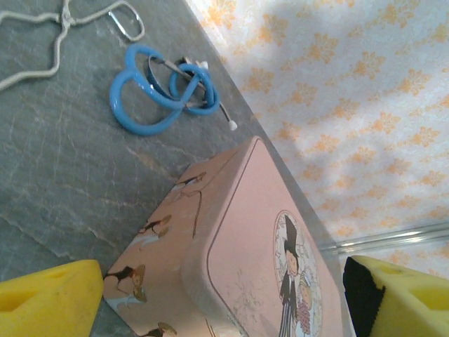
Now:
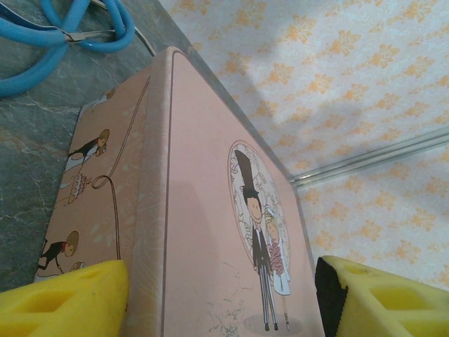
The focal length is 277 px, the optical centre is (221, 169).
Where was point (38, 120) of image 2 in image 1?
[159, 151]
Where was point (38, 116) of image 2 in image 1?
[159, 149]
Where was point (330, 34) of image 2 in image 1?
[372, 114]
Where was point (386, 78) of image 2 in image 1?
[428, 156]
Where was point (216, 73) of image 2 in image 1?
[270, 138]
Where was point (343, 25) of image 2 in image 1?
[384, 108]
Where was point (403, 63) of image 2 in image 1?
[445, 144]
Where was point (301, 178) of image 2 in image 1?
[343, 245]
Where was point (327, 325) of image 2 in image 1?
on the gripper
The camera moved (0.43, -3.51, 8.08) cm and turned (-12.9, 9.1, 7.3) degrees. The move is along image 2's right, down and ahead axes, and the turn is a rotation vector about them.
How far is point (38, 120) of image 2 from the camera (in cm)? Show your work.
In image 1: (159, 151)
Lens distortion: small
Without the rotation = (159, 151) rotated by (12.9, -9.1, -7.3) degrees = (101, 96)
Shift in x = 101 - 38 = 63 px
Pixels from centre = 101 - 221 = -120 px
Depth = (focal length · move right - pixels from centre · move ahead) / shift = (277 · 0.43 - (-120) · 8.08) / 63 = (119.11 - (-969.6)) / 63 = 1088.71 / 63 = 17.3 cm
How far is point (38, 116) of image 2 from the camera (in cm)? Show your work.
In image 1: (159, 149)
Lens distortion: small
Without the rotation = (159, 149) rotated by (12.9, -9.1, -7.3) degrees = (100, 93)
Shift in x = 100 - 38 = 62 px
Pixels from centre = 100 - 221 = -121 px
Depth = (focal length · move right - pixels from centre · move ahead) / shift = (277 · 0.43 - (-121) · 8.08) / 62 = (119.11 - (-977.68)) / 62 = 1096.79 / 62 = 17.7 cm
